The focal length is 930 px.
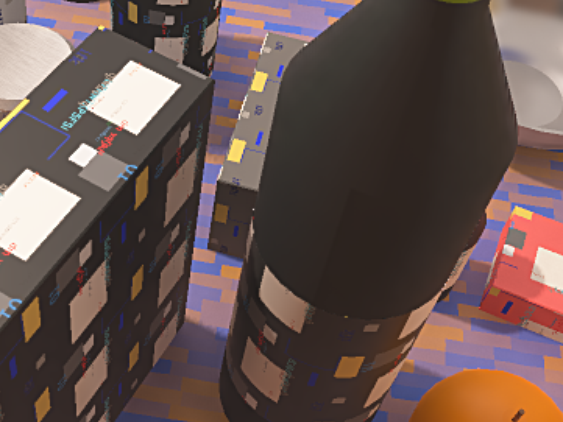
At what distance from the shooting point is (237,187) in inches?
20.40

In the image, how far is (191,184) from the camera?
1.370ft

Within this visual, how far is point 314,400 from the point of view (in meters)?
0.437

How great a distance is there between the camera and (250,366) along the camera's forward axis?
1.465ft

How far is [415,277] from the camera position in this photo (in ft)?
1.172

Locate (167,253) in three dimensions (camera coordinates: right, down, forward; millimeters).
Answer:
(-54, 20, 436)

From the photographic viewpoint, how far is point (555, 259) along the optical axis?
1.880 feet

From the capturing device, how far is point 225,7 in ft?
2.326

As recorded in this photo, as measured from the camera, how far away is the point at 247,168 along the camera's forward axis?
1.721ft

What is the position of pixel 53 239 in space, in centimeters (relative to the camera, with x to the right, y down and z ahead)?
(-8.0, 1.0, 32.0)

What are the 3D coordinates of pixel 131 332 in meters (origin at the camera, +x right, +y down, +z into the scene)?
(-0.072, 0.059, 0.443)

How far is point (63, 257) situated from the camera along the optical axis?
0.317m
